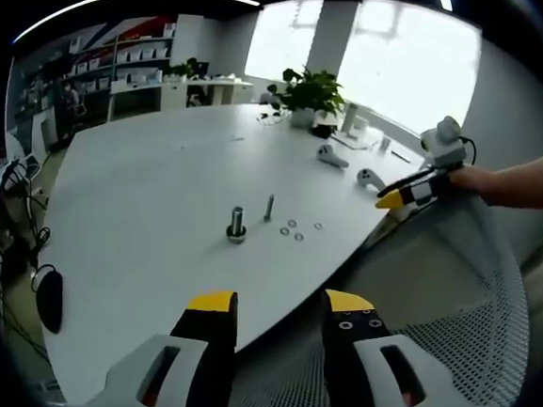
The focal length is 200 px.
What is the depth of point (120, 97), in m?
3.085
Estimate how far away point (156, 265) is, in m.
0.273
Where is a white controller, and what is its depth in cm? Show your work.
Location: (325, 154)
Edges: (319, 147), (339, 167)
Apparent size = √((339 - 319)² + (167 - 147)²) = 28 px
True size ≈ 10.3 cm
Depth = focal length · true size / apparent size = 200 · 10.3 / 28 = 73.6 cm
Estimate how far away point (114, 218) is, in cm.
31.5
